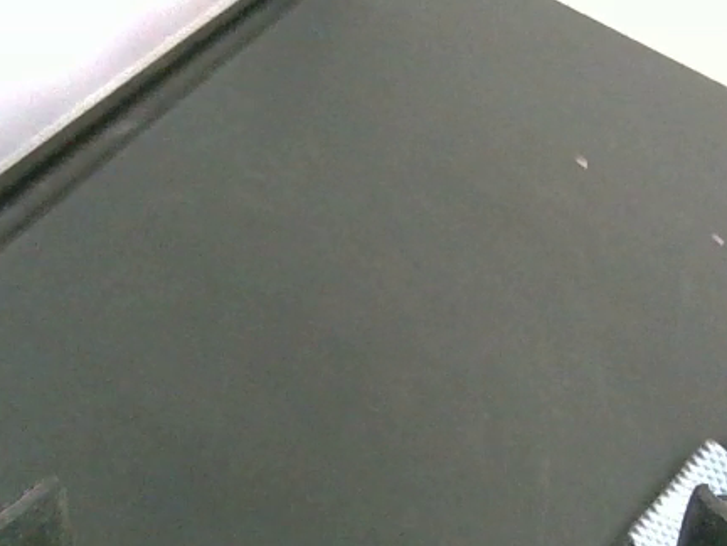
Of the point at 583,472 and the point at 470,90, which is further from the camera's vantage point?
the point at 470,90

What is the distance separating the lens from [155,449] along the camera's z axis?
0.203 meters

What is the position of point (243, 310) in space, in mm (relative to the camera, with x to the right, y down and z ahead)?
(-44, 14, 245)

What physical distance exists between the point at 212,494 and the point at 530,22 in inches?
15.42

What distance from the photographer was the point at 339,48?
0.376 metres

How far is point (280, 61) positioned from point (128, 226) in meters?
0.141

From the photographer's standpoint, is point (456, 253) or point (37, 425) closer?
point (37, 425)

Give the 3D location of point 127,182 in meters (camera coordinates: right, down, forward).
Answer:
(-0.095, -0.036, 0.270)

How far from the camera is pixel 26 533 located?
8.1 centimetres

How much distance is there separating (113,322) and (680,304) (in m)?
0.254

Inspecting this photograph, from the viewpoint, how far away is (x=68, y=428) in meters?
0.200

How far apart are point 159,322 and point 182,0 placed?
243 mm

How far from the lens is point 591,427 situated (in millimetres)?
254

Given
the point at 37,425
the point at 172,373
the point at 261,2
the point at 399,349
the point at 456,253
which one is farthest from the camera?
the point at 261,2

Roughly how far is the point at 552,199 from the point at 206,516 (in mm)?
232

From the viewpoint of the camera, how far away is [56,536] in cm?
8.9

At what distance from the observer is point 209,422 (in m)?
0.214

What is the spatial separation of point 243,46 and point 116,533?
25.7 centimetres

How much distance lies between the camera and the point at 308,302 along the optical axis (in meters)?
0.256

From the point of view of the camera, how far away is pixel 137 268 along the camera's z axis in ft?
0.802

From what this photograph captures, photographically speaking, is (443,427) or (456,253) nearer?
(443,427)

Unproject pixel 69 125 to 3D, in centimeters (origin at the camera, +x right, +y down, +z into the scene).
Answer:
(-14.5, -7.3, 33.1)

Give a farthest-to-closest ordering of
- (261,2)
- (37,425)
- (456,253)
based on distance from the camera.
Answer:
1. (261,2)
2. (456,253)
3. (37,425)
